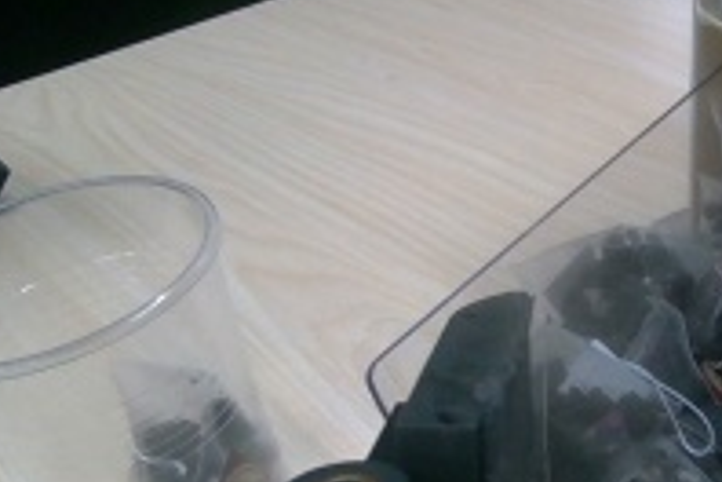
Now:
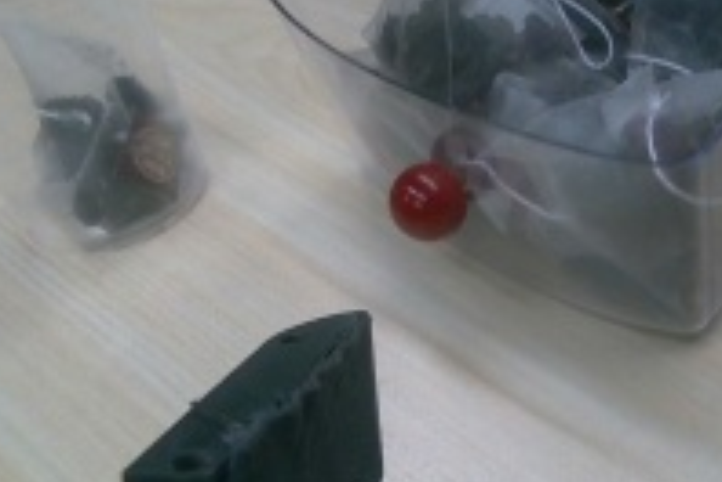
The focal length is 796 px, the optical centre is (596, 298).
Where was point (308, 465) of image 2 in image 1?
on the gripper
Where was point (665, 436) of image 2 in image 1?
out of view
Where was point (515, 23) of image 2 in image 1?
[611, 396]
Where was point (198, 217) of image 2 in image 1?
out of view
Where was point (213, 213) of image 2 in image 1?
out of view
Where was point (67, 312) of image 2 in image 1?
out of view
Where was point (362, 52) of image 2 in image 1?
hidden
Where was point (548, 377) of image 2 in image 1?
out of view
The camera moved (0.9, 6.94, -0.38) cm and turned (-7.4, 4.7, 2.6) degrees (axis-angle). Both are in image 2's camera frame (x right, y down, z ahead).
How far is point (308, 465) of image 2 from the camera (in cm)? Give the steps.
Match in image 1: it moves with the camera, so can't triangulate
Estimated depth ≈ 7.7 cm
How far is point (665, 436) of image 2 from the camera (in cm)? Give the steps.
Match in image 1: out of view, so can't triangulate
Estimated depth ≈ 17.3 cm
